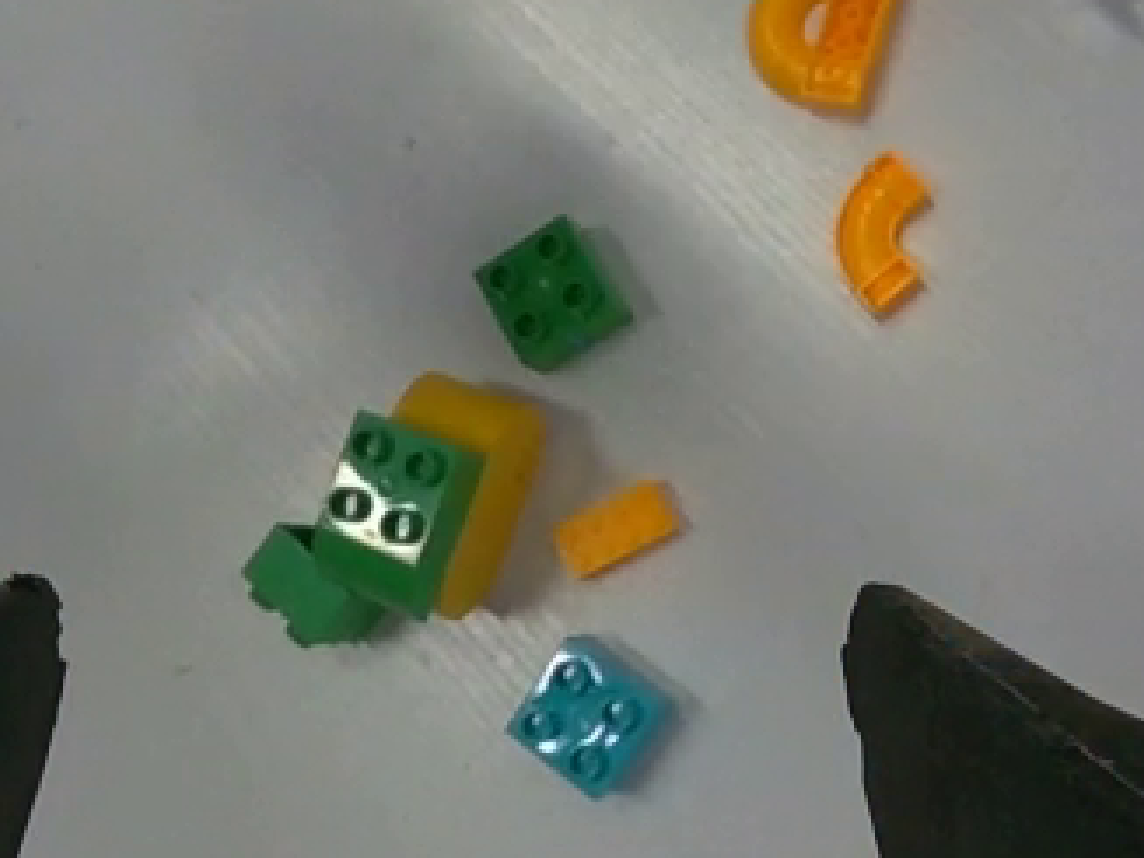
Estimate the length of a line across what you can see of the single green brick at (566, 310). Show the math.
True size: about 3.6 cm
Edges: (524, 240), (590, 351)
Size in pixels = sqrt((590 - 524)^2 + (351 - 240)^2) = 129 px
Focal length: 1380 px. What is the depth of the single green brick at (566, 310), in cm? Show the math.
Distance = focal length * true size / size in pixels = 1380 * 3.6 / 129 = 38.5 cm
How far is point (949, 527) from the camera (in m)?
0.356
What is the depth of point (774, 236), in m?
0.379
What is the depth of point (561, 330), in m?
0.379
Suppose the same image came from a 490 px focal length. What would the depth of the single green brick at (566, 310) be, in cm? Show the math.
Distance = focal length * true size / size in pixels = 490 * 3.6 / 129 = 13.7 cm
